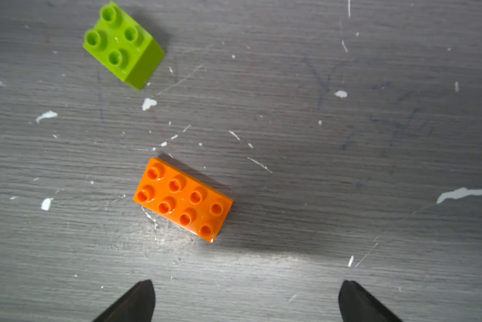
the orange oblong base brick at <174, 195> offset from the fingertips along pointing direction: 52 mm
TCP lateral offset to the lime green square brick at <119, 42>: 81 mm to the left
required vertical end effector shift to the lime green square brick at <119, 42>, wrist frame: 102 mm up
the orange oblong base brick at <174, 195> lateral offset from jaws: 55 mm to the left
the lime green square brick at <119, 42> depth along approach from fingertips: 75 mm
